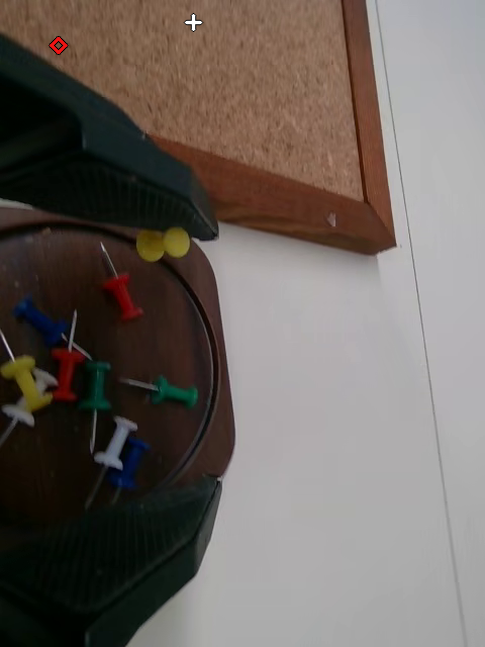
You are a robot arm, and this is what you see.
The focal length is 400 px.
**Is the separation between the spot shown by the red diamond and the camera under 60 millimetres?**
No.

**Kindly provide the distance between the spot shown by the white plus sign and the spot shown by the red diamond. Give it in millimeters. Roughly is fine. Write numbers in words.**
Sixty-one millimetres.

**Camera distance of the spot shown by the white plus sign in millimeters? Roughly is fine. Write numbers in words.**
One hundred fifty-five millimetres.

